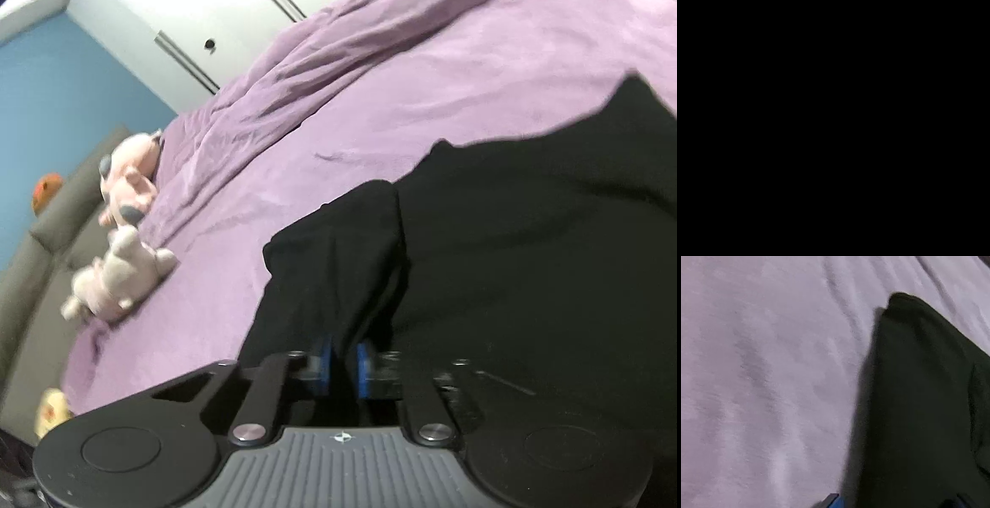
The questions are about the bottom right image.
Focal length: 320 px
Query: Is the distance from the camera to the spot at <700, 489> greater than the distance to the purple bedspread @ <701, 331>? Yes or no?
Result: No.
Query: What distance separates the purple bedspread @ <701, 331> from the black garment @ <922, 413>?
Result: 14.1 cm.
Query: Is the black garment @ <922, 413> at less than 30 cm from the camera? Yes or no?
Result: Yes.
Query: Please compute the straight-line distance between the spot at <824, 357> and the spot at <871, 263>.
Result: 15.5 cm.
